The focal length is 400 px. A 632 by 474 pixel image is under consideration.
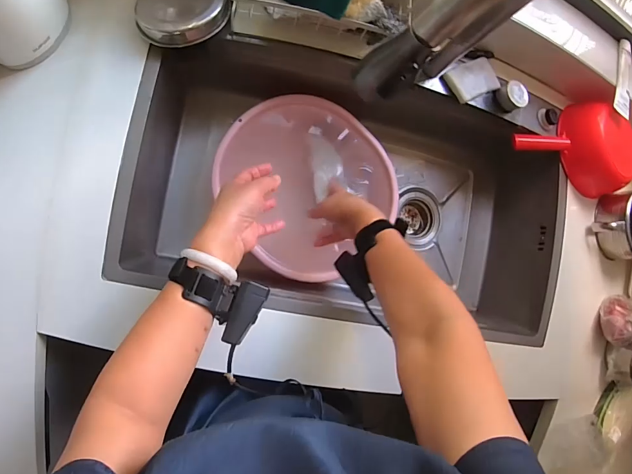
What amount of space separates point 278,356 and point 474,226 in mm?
531

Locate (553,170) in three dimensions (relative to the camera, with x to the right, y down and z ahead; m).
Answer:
(0.462, -0.131, 0.655)

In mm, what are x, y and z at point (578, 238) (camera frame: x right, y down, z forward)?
(520, -8, 653)

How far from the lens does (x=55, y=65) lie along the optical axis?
461mm

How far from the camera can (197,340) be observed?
37.0cm

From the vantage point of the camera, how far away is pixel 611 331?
631mm

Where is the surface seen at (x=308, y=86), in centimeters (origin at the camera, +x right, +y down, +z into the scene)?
(-0.7, -25.8, 64.7)

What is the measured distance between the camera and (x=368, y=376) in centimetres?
54.1

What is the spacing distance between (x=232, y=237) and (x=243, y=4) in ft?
1.085

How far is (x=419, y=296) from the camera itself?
0.394 m

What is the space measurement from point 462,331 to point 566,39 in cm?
75.4

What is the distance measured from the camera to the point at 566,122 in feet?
2.008

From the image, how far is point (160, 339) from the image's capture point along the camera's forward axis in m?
0.342

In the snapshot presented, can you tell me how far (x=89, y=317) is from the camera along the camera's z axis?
18.76 inches

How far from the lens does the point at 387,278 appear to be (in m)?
0.448
